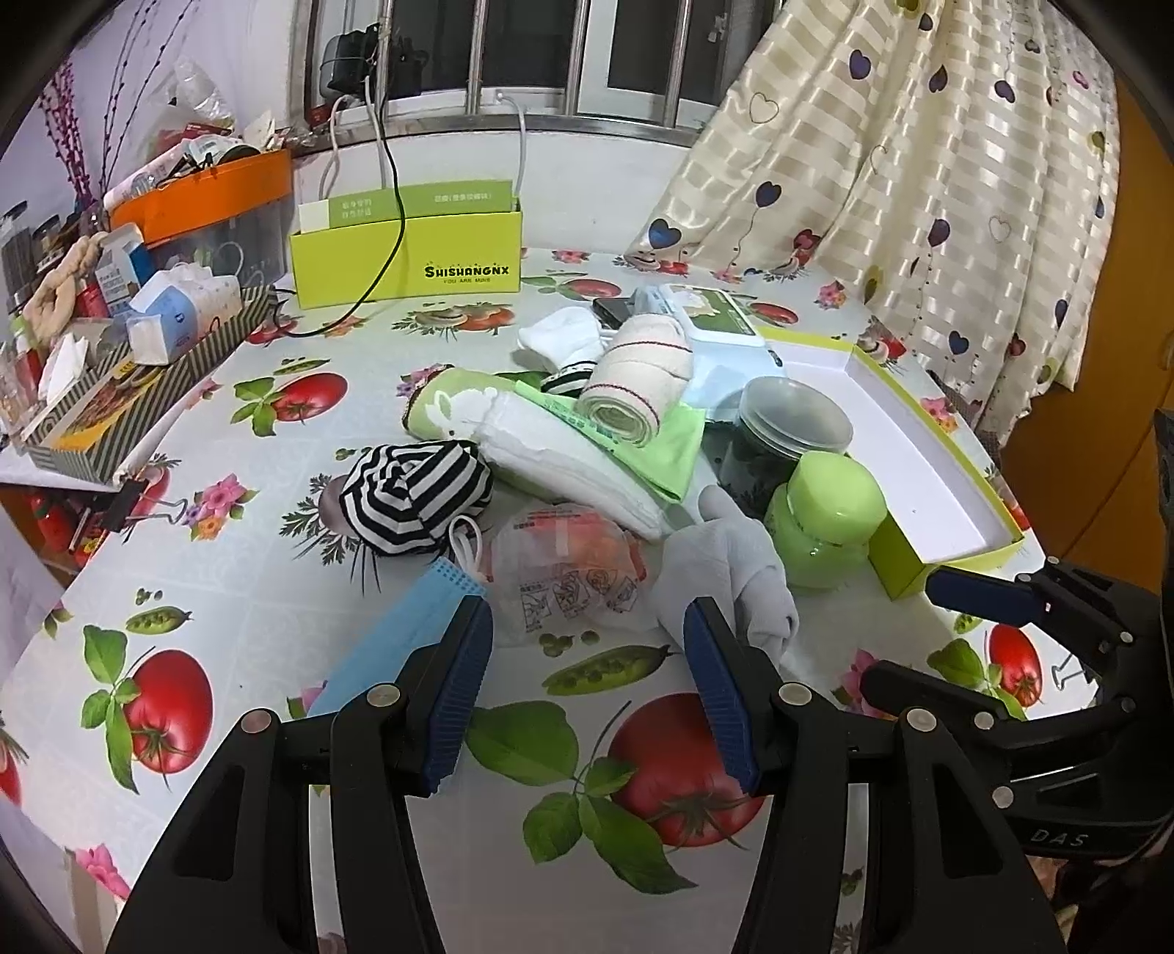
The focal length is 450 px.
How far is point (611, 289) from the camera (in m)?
0.51
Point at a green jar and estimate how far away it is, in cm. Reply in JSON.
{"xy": [825, 514], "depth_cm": 18.1}
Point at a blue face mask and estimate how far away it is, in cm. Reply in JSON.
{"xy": [417, 621], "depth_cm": 15.1}
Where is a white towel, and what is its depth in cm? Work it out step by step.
Location: (642, 376)
Edge pixels: (605, 351), (678, 399)
Apparent size = √((678 - 605)² + (399 - 351)²) = 87 px
True size ≈ 4.6 cm
Depth = focal length · true size / apparent size = 450 · 4.6 / 87 = 23.8 cm
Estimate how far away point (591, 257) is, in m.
0.60
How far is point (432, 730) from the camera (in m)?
0.07
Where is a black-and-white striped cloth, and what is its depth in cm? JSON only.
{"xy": [401, 498], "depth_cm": 19.6}
